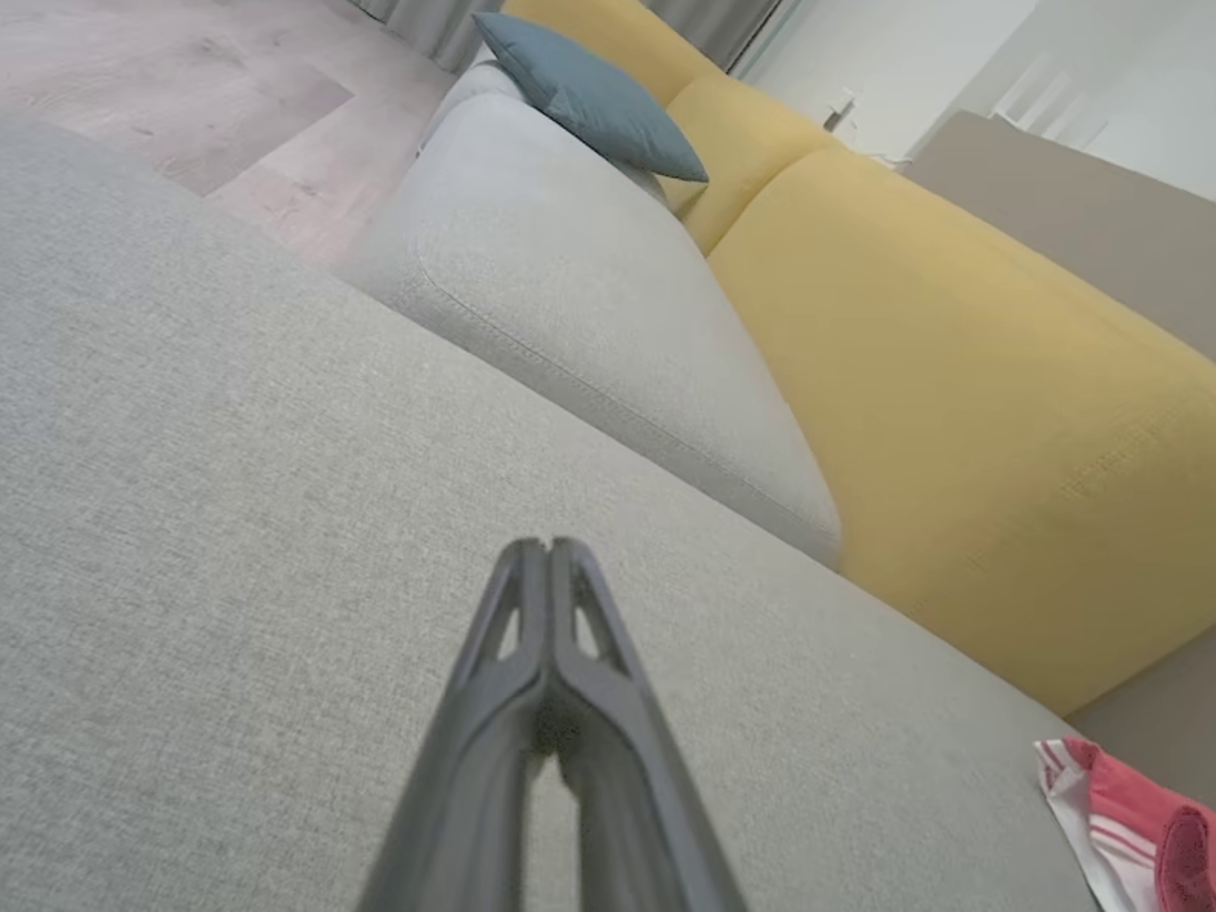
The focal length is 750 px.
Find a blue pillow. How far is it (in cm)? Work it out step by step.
Pixel: (590, 95)
Opposite edges: (475, 13), (707, 182)
Apparent size = √((707 - 475)² + (182 - 13)²) = 287 px
Physical size ≈ 65.9 cm
Depth = focal length × physical size / apparent size = 750 × 65.9 / 287 = 172.2 cm
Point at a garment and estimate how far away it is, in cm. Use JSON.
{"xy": [1204, 878], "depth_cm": 37.7}
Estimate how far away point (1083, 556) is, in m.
0.698
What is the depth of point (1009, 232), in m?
1.353
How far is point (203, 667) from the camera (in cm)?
20.5
